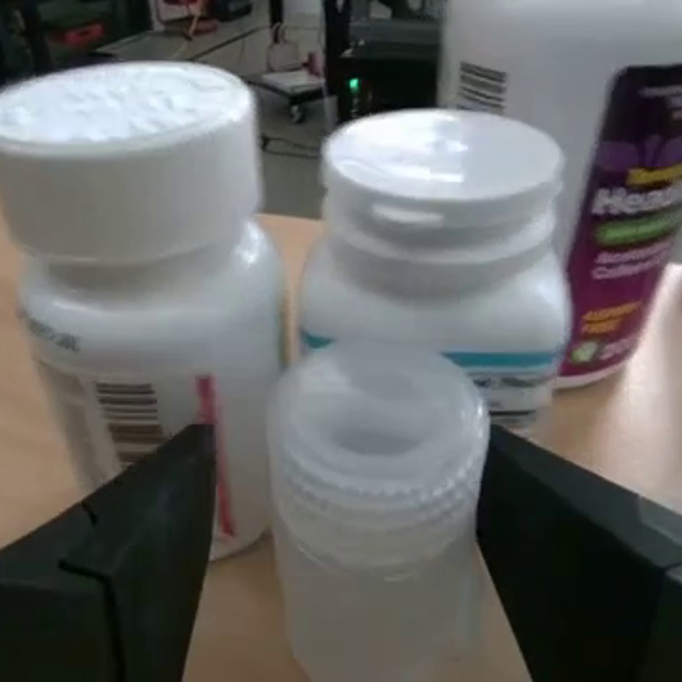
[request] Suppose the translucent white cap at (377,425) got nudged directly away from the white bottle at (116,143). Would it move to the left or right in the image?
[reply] Right
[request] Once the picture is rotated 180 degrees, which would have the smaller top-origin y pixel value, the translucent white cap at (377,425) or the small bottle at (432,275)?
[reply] The translucent white cap
